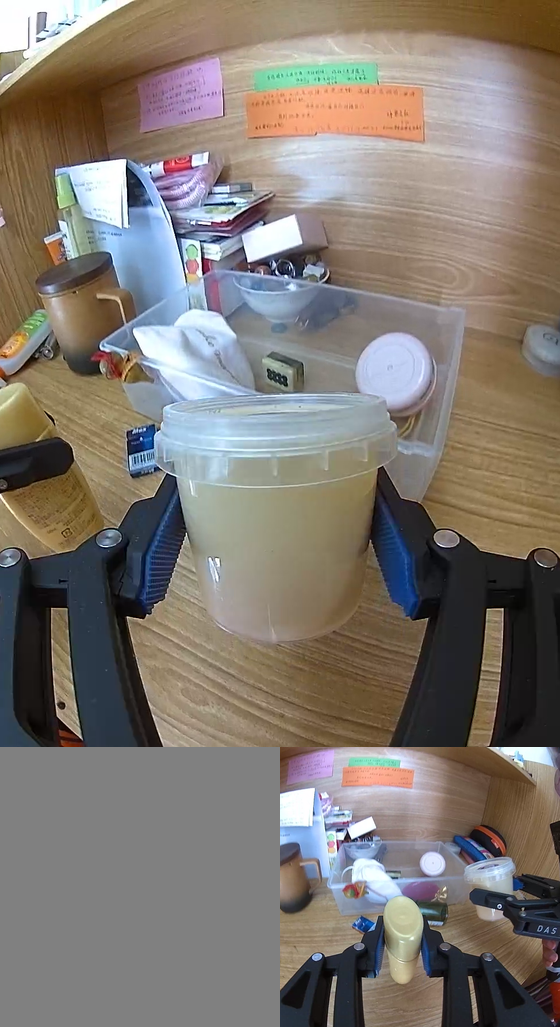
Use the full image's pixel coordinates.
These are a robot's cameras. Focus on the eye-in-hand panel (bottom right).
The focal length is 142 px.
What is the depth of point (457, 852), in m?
0.483
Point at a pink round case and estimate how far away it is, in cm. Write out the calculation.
Position in the image: (432, 863)
Opposite edges: (419, 864), (445, 863)
Size in the image = √((445 − 419)² + (864 − 863)²) = 26 px
True size ≈ 6.1 cm
Distance from the camera = focal length × true size / size in the image = 142 × 6.1 / 26 = 33.3 cm
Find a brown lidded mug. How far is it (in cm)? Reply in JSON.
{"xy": [284, 878], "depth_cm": 17.1}
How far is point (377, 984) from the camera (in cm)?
14.9
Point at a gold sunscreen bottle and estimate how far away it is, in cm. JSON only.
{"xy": [402, 938], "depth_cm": 8.8}
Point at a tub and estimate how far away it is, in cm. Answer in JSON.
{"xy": [490, 885], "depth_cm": 13.0}
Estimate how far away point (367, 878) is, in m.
0.196
